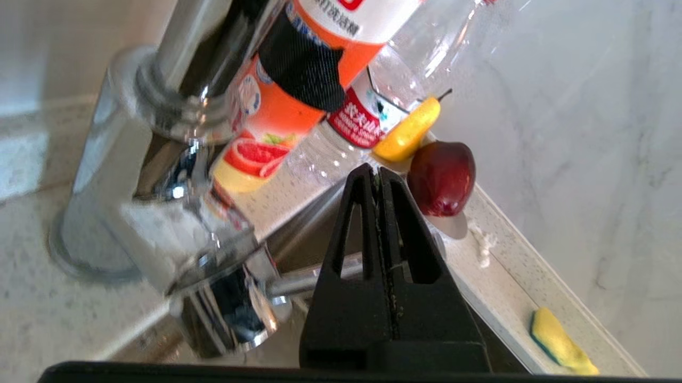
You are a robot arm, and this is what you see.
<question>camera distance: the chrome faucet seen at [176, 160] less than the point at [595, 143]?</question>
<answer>yes</answer>
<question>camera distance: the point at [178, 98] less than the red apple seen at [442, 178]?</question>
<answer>yes</answer>
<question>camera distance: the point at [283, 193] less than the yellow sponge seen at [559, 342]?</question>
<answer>yes</answer>
